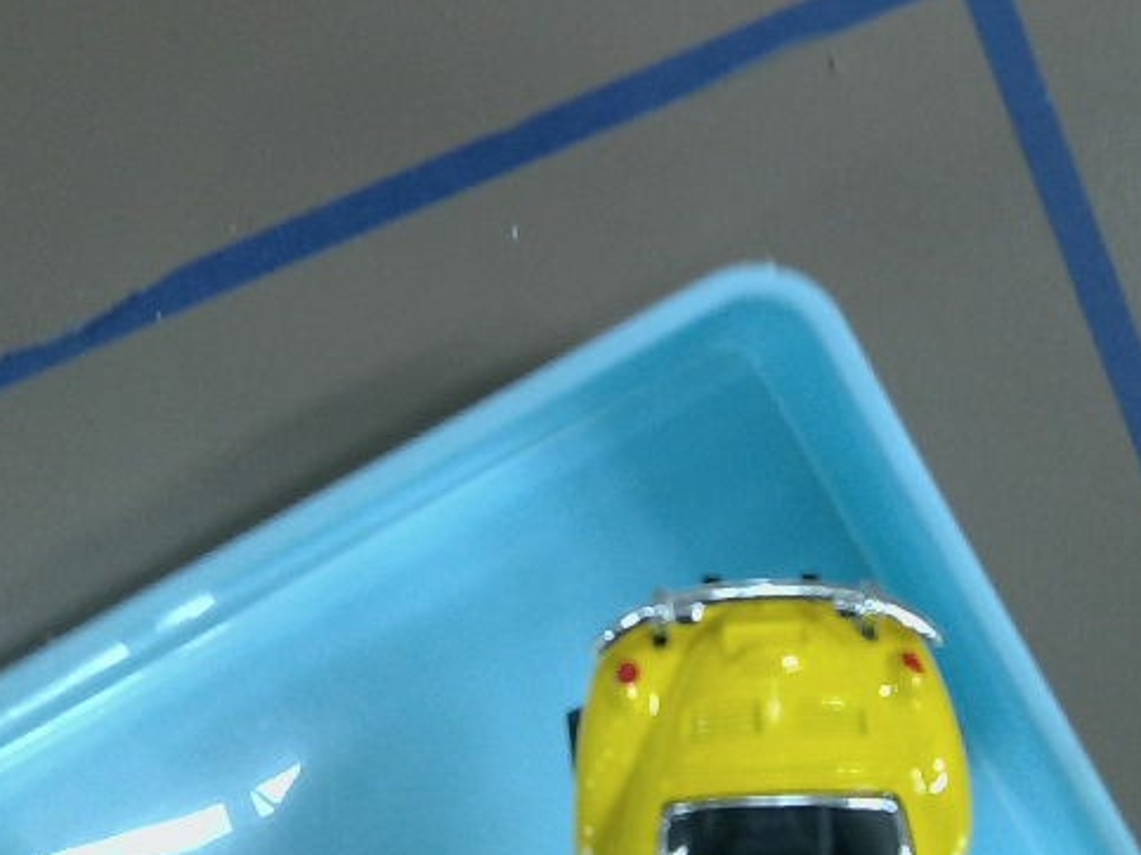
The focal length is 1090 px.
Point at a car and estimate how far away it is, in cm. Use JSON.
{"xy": [773, 778], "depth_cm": 12.3}
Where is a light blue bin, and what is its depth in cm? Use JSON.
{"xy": [249, 827], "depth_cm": 26.7}
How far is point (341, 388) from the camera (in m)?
0.26
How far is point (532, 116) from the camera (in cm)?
25.4
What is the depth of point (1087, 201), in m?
0.26
